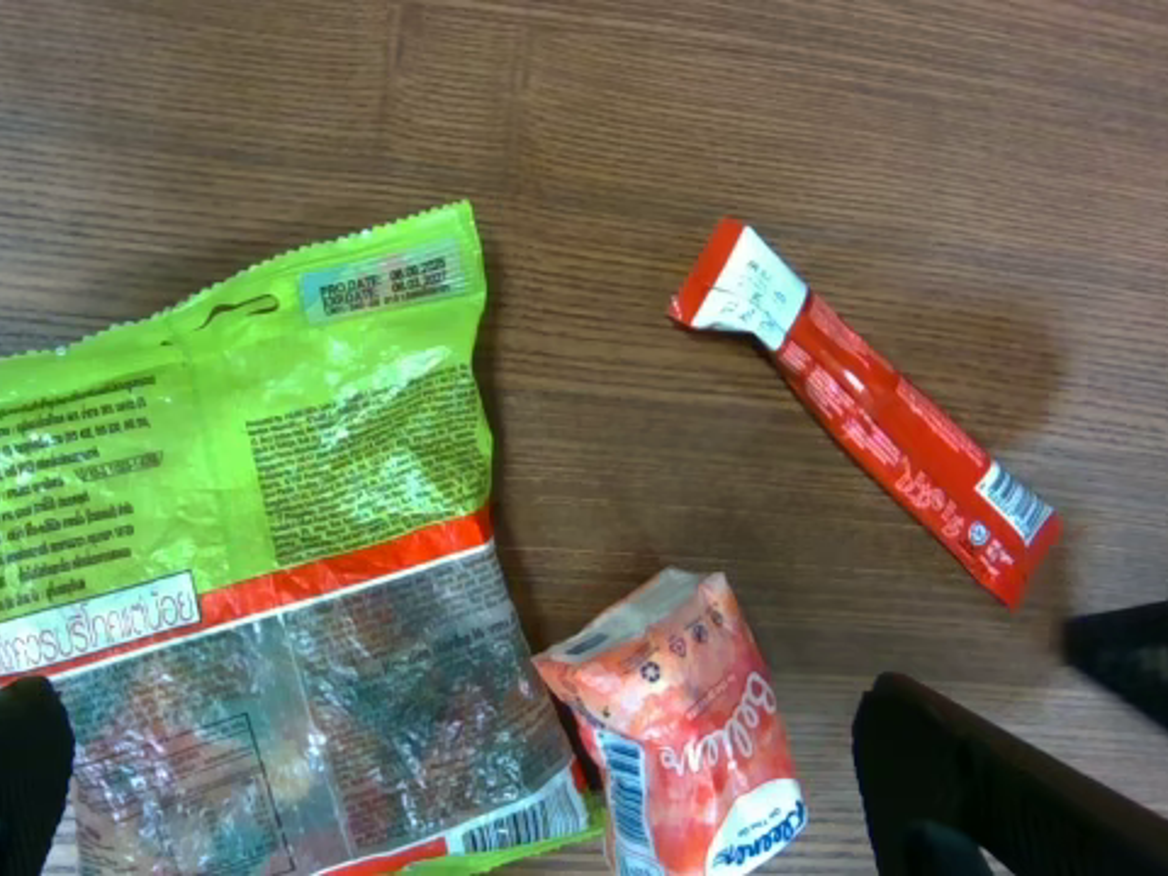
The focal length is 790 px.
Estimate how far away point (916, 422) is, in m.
0.236
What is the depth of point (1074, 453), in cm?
25.7
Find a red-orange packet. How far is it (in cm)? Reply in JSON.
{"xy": [976, 507], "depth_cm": 24.2}
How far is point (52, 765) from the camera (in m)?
0.092
